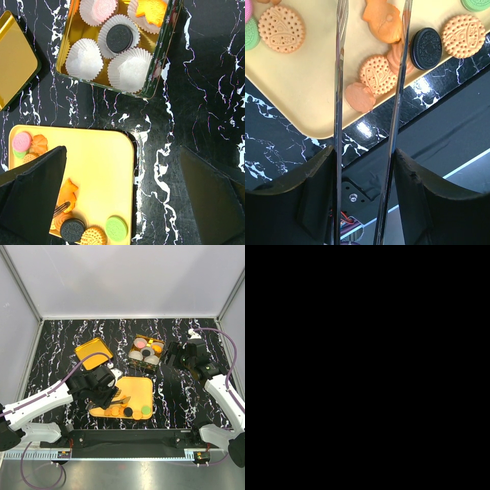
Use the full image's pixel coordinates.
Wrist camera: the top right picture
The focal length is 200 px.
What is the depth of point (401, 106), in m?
0.282
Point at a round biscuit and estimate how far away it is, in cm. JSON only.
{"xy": [376, 74], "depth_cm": 24.5}
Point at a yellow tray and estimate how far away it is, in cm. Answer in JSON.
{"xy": [305, 97], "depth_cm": 26.1}
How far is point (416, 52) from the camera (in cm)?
21.7
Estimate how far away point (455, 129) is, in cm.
30.3
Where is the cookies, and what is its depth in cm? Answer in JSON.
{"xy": [281, 29], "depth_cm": 21.5}
